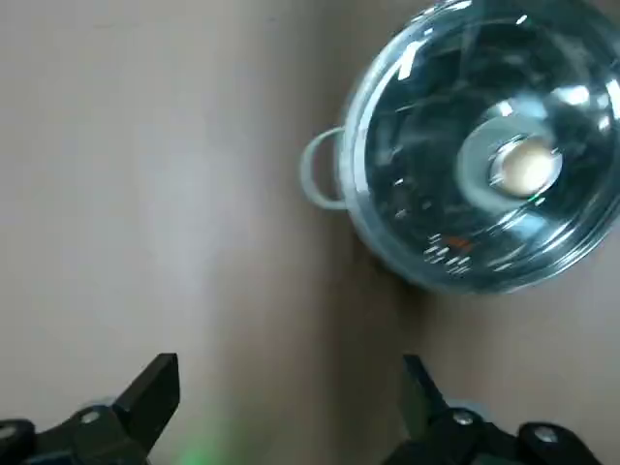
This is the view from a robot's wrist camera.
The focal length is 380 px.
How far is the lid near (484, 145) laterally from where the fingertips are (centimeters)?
Right: 12.7 cm.
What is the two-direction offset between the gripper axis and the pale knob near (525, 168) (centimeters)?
Right: 14.7 cm; up: 8.4 cm.
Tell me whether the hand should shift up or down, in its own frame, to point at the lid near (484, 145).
Up.
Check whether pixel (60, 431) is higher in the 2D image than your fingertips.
No.
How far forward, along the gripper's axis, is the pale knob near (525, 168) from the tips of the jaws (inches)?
4.0 in.
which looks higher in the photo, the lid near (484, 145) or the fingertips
The lid near (484, 145).
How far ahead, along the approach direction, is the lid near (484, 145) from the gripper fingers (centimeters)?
12.2 cm.
